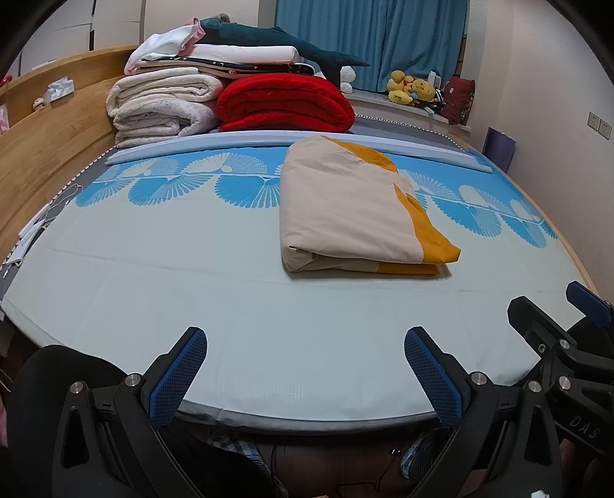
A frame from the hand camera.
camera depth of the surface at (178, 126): 770 millimetres.
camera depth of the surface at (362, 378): 258 millimetres.
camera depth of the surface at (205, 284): 339 millimetres.
